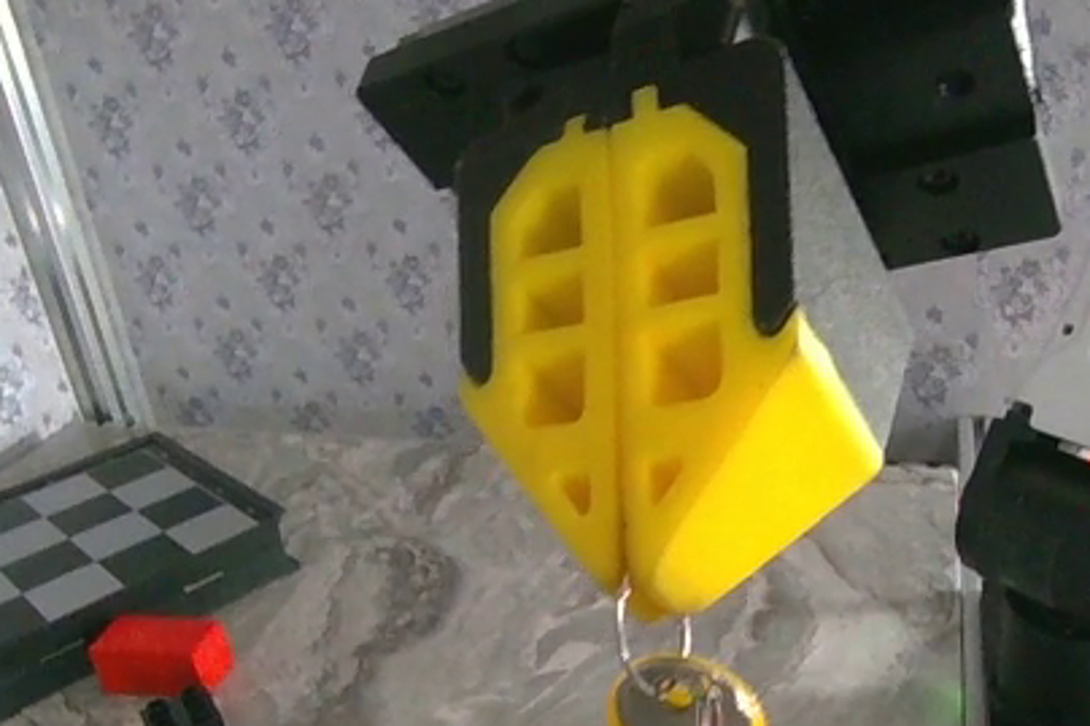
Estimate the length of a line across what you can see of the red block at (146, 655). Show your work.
True size ≈ 7.0 cm
Endpoints: (90, 652), (230, 660)
Size in pixels = √((230 − 90)² + (660 − 652)²) = 140 px
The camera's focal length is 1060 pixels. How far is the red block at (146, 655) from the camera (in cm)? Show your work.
Depth = focal length × true size / size in pixels = 1060 × 7.0 / 140 = 53.0 cm
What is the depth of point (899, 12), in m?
0.156
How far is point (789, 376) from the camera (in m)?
0.126
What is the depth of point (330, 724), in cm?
52.5
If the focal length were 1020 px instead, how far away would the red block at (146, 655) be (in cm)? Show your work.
Depth = focal length × true size / size in pixels = 1020 × 7.0 / 140 = 51.0 cm
